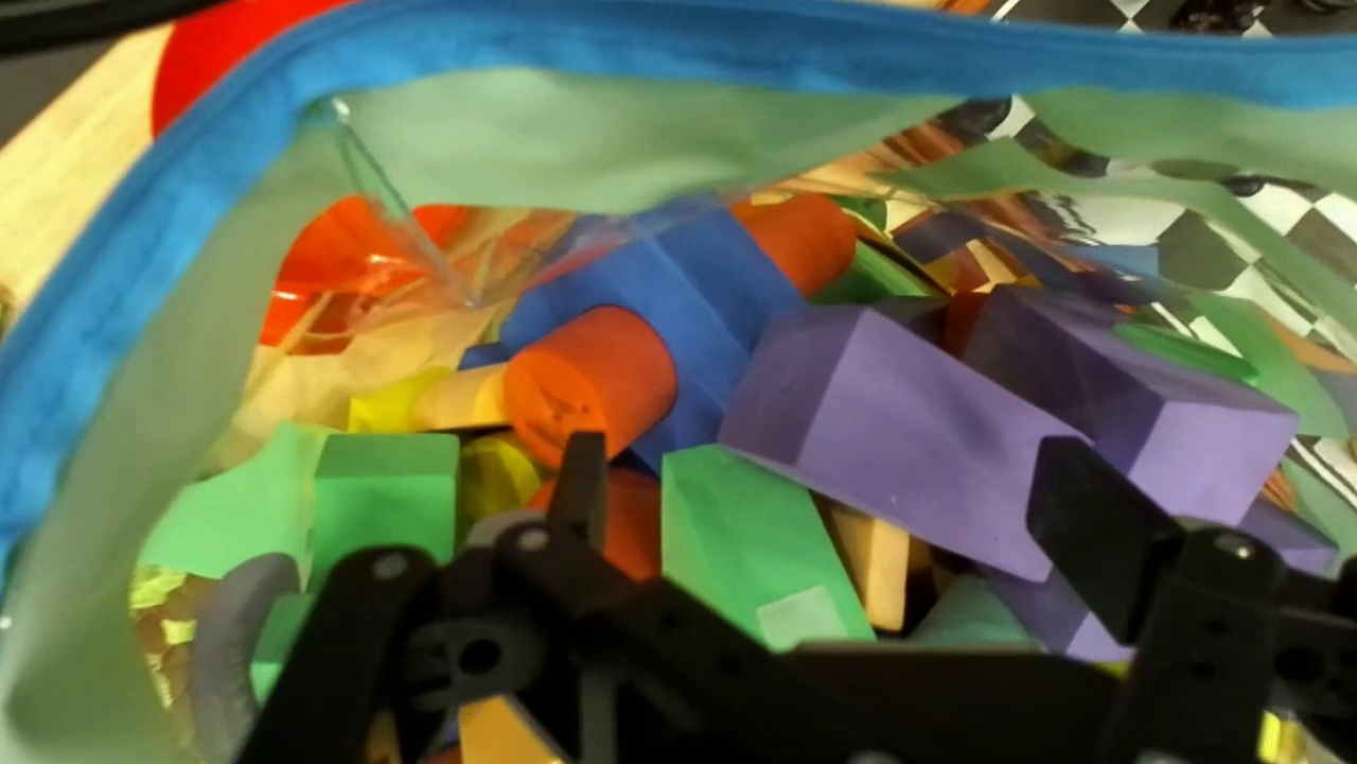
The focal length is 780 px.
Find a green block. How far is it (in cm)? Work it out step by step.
Pixel: (742, 520)
Opposite edges: (662, 480), (873, 630)
Size in pixels = √((873 − 662)² + (630 − 480)²) = 259 px
Actual size ≈ 6.2 cm
Depth = focal length × actual size / size in pixels = 780 × 6.2 / 259 = 18.7 cm
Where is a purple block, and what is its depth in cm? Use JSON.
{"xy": [900, 423], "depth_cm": 16.7}
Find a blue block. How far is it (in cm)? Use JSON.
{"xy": [688, 288], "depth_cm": 19.7}
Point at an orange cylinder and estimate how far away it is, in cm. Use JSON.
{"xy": [627, 362], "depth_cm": 20.2}
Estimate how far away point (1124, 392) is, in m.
0.18
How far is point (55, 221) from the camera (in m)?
0.39
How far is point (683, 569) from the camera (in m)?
0.19
